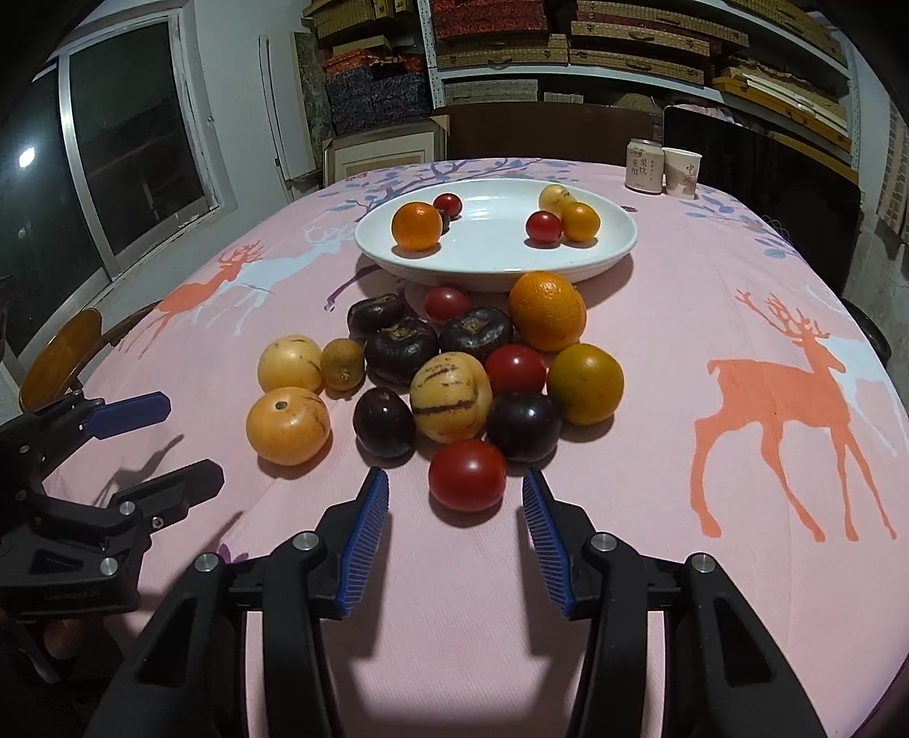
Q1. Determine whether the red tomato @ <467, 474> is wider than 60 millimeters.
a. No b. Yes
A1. a.

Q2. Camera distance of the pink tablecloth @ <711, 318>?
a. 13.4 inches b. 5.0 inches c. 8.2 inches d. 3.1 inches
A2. c.

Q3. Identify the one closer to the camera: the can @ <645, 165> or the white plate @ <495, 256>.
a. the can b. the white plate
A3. b.

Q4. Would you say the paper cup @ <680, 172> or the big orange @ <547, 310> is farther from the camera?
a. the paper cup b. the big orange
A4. a.

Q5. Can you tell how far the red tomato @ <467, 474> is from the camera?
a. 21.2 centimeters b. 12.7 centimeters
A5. b.

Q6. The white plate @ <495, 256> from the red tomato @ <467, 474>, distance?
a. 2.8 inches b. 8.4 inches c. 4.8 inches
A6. b.

